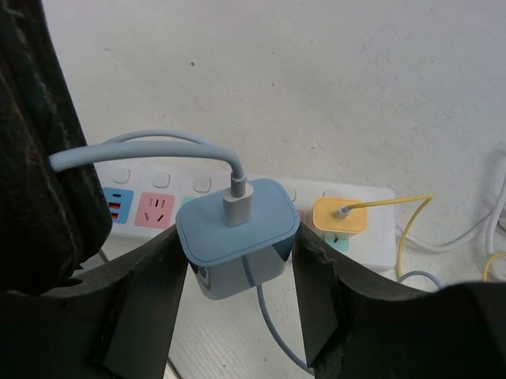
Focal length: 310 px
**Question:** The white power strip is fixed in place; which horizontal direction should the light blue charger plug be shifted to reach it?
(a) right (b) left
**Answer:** (b) left

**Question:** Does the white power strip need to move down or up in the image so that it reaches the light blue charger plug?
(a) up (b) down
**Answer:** (b) down

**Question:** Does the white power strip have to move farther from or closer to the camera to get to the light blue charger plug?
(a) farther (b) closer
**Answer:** (b) closer

